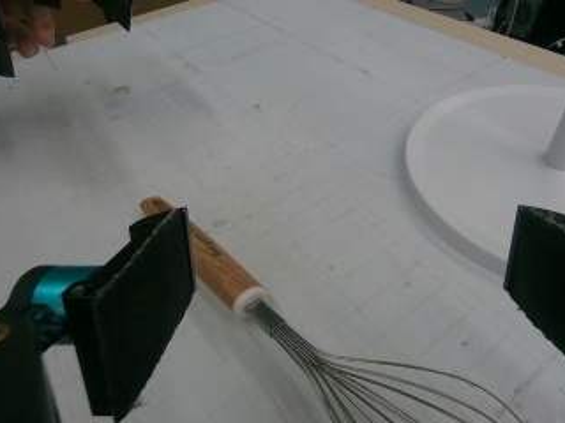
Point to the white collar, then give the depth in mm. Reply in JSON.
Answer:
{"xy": [249, 300], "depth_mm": 194}

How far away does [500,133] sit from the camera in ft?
0.912

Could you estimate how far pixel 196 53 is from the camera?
45.8 cm

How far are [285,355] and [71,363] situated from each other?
0.111 meters

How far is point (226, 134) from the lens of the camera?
1.097 feet

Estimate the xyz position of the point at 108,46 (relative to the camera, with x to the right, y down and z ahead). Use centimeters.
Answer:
(-22.0, -21.0, 50.1)

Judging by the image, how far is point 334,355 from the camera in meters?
0.191

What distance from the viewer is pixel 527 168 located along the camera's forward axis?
249 millimetres

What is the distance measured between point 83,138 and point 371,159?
25.6cm

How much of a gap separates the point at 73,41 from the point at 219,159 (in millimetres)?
364

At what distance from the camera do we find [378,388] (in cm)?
17.7

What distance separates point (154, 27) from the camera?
0.531m

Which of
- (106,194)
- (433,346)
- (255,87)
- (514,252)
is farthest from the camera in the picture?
(255,87)

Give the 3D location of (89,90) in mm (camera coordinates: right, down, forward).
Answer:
(-205, -129, 422)

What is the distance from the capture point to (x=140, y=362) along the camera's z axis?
0.244 ft

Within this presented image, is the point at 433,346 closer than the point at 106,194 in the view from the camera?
Yes

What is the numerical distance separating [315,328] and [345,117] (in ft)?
0.653

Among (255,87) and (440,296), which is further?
(255,87)
